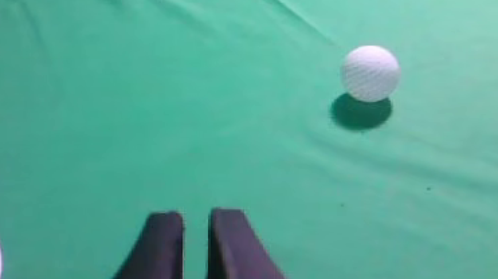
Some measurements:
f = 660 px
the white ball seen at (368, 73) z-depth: 18 inches
